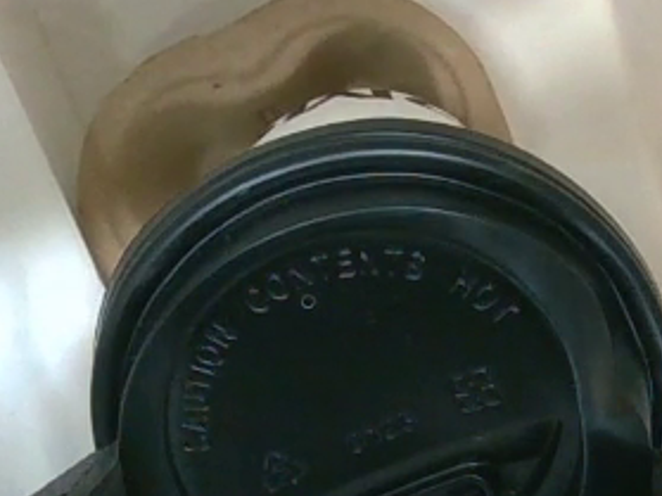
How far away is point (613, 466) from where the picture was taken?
0.464ft

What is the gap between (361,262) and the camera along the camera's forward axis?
0.135 metres

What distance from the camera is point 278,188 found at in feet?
0.449

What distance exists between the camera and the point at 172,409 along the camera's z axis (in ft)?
0.462

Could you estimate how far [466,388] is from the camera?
0.460 feet

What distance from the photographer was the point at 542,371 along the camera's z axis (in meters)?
0.139

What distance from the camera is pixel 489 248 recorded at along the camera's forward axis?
13.4cm

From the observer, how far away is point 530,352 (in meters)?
0.138

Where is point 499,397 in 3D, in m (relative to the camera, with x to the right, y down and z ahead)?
(0.024, 0.021, 0.140)

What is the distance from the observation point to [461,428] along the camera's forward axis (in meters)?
0.142
